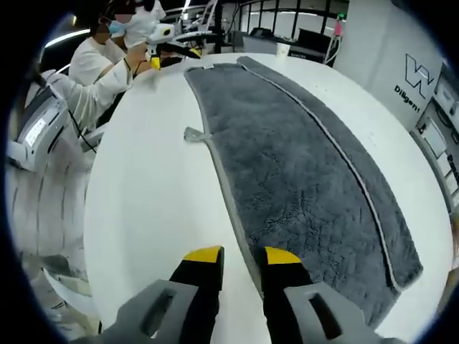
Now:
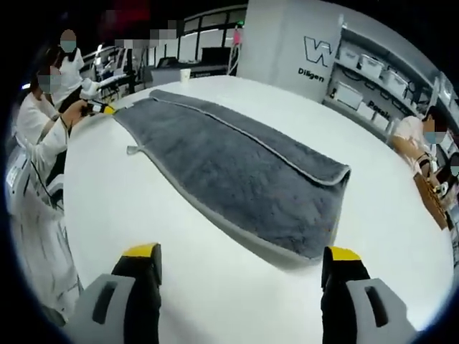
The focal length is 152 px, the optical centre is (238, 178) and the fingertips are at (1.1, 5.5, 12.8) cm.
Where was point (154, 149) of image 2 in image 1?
[225, 148]
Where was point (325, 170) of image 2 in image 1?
[405, 267]
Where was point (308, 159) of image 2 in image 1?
[399, 241]
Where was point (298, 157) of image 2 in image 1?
[393, 235]
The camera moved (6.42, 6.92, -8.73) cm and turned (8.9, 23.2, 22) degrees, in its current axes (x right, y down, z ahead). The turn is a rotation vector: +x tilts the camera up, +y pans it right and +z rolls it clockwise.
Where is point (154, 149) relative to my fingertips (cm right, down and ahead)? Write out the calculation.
Match in image 1: (225, 148)
Lens distortion: too large to triangulate
Depth by eye: about 25.8 cm
Right of the camera: about -16.2 cm
Down from the camera: about -5.6 cm
From the fingertips = (right, down, depth) - fingertips = (-16.2, -5.6, 25.8) - (1.1, 5.5, 12.8) = (-17.3, -11.1, 13.0) cm
Is that point where the fingertips would close? no
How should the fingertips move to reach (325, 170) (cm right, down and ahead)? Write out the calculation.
Match in image 1: (405, 267)
Lens distortion: too large to triangulate
Depth by eye: about 25.0 cm
Right of the camera: about 16.3 cm
Down from the camera: about -1.5 cm
From the fingertips = (right, down, depth) - fingertips = (16.3, -1.5, 25.0) - (1.1, 5.5, 12.8) = (15.2, -7.0, 12.2) cm
Is that point where the fingertips would close? no
